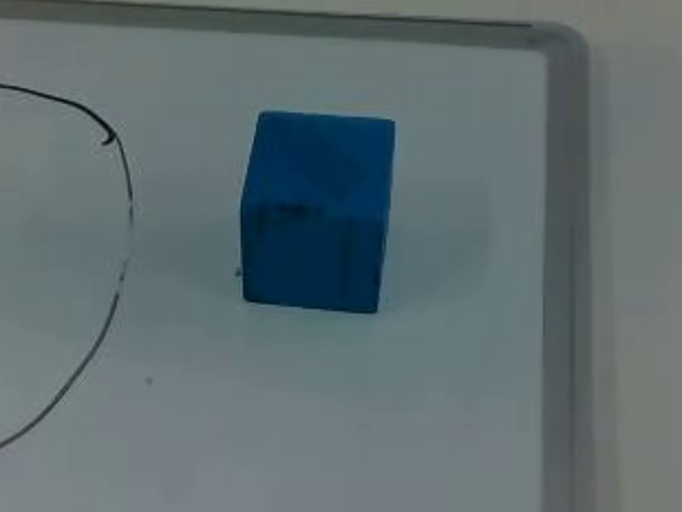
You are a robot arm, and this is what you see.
From the camera, how far is the blue cube at [316, 210] in inches?
Answer:
17.4 inches
Estimate depth: pixel [590, 303]. (Unit: inches)
Answer:
19.1 inches
Work out whether pixel [524, 14] or pixel [431, 294] is the more distant one.
Answer:
pixel [524, 14]
Say the depth of pixel [49, 281]. (Unit: inches)
Answer:
19.2 inches
In this picture, how far from the camera is pixel [371, 365] in inches?
Answer:
18.2 inches
